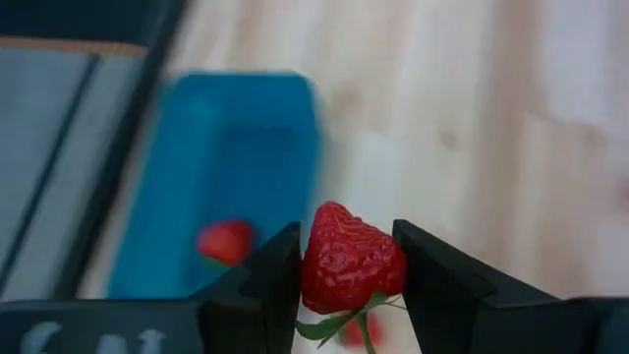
camera to the red strawberry at <351, 261> distance pls
Report lengths in millimetres. Roughly is fine.
83
Seen from the camera, which is farther off, the surface at <69, 85> or the surface at <346, 251>?
surface at <69, 85>
How far is the surface at <207, 265> away from the red strawberry at <351, 261>? Report lengths in millimetres. Roughly is fine.
193
the surface at <604, 186> vs the surface at <186, 15>, which is further away
surface at <186, 15>
